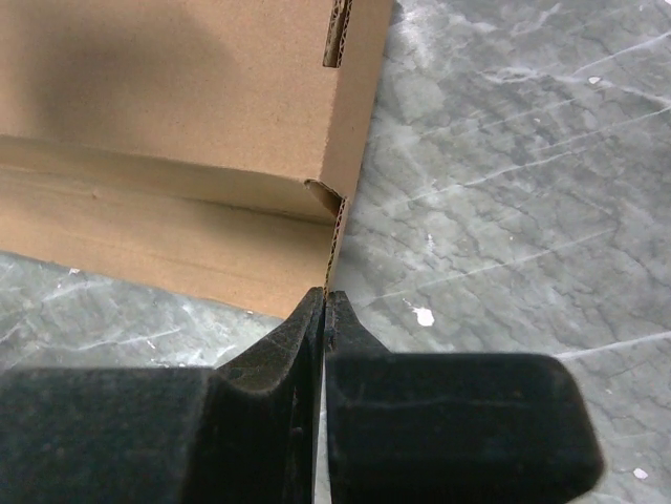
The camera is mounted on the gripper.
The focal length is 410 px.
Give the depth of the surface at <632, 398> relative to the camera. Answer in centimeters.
15.3 centimeters
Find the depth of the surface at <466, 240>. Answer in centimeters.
16.3 centimeters
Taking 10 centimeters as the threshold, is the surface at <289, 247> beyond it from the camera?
Yes
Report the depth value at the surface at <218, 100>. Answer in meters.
0.112 meters
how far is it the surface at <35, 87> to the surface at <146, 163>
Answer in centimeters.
4.1 centimeters
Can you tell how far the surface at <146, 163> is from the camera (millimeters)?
126 millimeters
